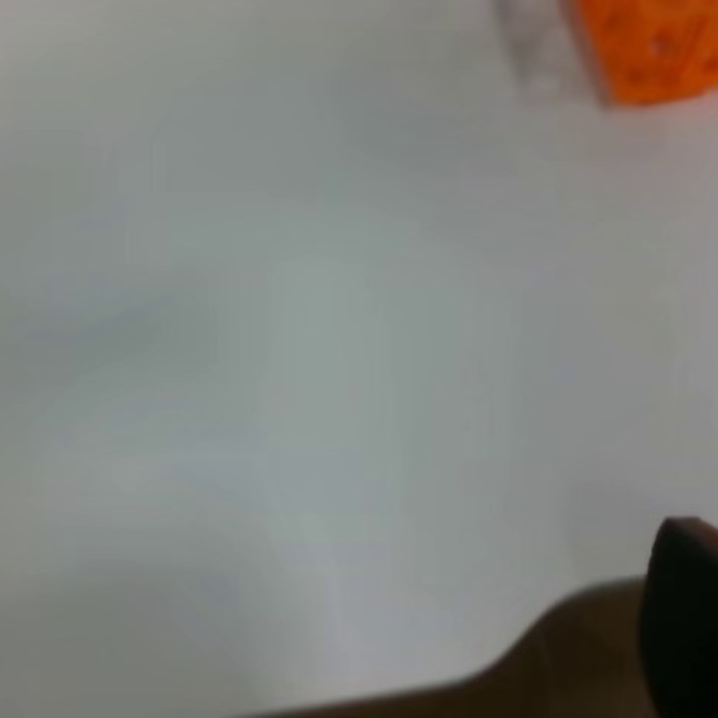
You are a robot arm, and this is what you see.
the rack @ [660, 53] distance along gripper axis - 367 millimetres.
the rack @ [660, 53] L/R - Right.
